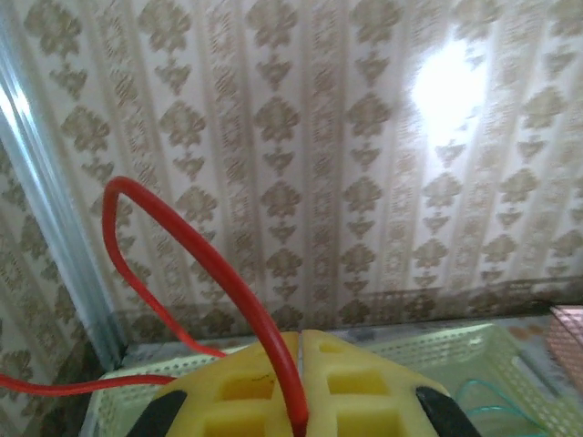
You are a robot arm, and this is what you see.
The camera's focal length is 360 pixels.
By how much does the camera's distance to pixel <406, 265> exceed its distance to pixel <319, 88>? Roughly is fine.
Answer: Around 17 centimeters deeper.
Pixel <2, 174> from pixel <218, 381>, distance? Roughly is fine.
Answer: Looks like 56 centimeters.
Estimate the distance from the camera to pixel <533, 119>. Roughly is fine.
Answer: Estimated at 57 centimeters.
Which is the more faraway one, pixel <2, 174> or pixel <218, 381>?
Answer: Pixel <2, 174>, by depth.
how far away is pixel <196, 81> from the camera in this shot
Roughly is fine.
Answer: Approximately 50 centimeters.
